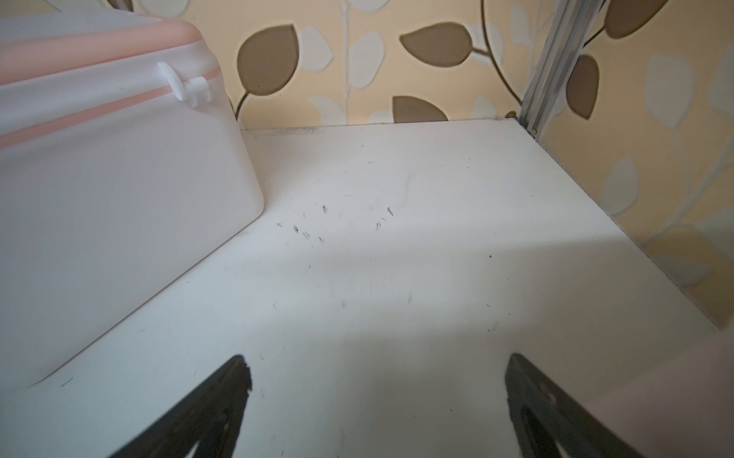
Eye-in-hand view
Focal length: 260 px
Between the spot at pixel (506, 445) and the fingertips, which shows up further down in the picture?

In the picture, the spot at pixel (506, 445) appears further down.

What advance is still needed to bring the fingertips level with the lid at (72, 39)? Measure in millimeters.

The lid at (72, 39): 100 mm.

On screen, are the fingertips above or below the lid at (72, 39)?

The fingertips appear below the lid at (72, 39) in the picture.

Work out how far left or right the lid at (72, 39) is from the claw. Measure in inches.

About 6.4 in to the left.

